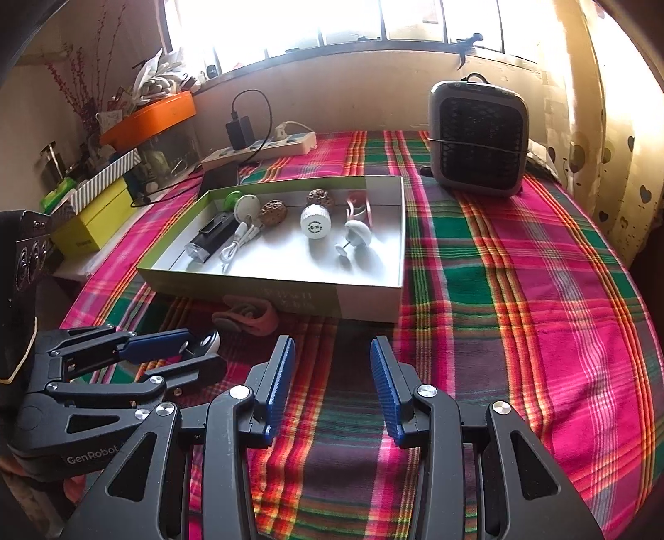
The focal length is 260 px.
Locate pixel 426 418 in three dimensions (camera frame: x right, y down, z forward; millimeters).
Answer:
(31, 45, 69)

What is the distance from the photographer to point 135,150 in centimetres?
39.2

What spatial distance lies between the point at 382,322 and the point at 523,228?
7.55 inches

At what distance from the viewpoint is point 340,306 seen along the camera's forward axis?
15.9 cm

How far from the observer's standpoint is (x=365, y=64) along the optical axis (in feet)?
1.339

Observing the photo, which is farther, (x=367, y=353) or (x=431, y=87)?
(x=431, y=87)

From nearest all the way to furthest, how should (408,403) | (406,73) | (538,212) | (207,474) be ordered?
1. (207,474)
2. (408,403)
3. (538,212)
4. (406,73)

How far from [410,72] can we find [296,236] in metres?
0.481

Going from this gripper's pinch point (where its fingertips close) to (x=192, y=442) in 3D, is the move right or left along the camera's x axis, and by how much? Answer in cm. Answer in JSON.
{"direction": "left", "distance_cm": 4.7}

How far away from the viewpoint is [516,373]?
0.390ft

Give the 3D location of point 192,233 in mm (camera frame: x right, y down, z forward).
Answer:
(-167, -55, 275)

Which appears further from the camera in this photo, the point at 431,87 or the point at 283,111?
the point at 283,111

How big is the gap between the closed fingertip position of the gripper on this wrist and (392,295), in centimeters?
4.6

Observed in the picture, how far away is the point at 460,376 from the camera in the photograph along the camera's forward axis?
0.129 metres

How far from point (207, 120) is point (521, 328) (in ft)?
2.544

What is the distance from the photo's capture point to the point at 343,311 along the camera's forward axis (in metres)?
0.163

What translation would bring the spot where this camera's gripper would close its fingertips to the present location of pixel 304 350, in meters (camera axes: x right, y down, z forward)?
(-0.018, 0.010, 0.030)

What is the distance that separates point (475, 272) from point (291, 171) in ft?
0.989

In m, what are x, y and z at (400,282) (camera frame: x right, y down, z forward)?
(0.039, 0.002, 0.138)

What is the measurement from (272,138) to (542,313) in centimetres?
55.0

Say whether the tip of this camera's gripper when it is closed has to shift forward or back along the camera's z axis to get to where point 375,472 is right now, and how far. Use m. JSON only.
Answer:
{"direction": "back", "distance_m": 0.029}

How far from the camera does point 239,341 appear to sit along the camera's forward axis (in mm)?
172

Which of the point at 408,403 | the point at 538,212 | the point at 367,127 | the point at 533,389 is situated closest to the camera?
the point at 408,403

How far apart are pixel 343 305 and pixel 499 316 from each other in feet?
0.362

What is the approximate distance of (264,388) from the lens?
82 mm

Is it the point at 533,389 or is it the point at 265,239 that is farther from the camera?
the point at 265,239

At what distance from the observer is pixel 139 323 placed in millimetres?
199
